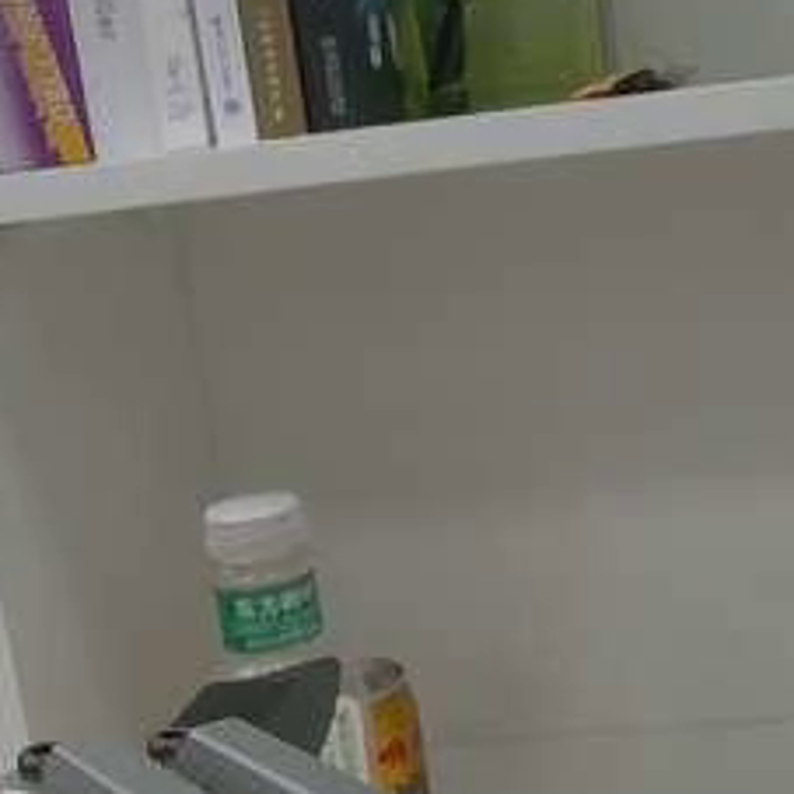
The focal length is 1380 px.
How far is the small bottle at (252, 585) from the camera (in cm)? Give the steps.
True span ≈ 4.0 cm
Edges: (215, 590), (315, 577)
Apparent span = √((315 − 215)² + (590 − 577)²) = 101 px
Distance from the camera = focal length × true span / apparent span = 1380 × 4.0 / 101 = 54.7 cm
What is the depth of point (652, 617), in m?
0.767
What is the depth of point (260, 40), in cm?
54.1
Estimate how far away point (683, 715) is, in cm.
77.5
